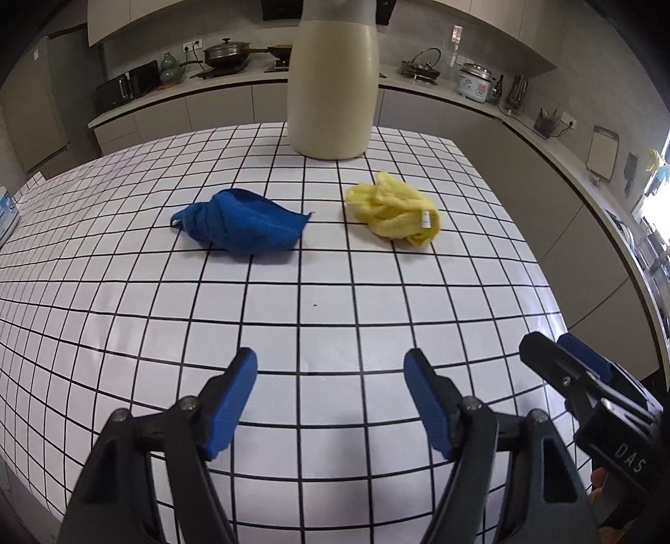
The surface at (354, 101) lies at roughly 26.4 centimetres from the camera.
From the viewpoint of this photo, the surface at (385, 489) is 12.8 centimetres away.
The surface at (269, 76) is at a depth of 105.3 centimetres.
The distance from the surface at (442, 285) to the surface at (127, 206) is 41.2 centimetres.
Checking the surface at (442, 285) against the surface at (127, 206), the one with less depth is the surface at (442, 285).
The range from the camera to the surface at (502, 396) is 16.4 centimetres.
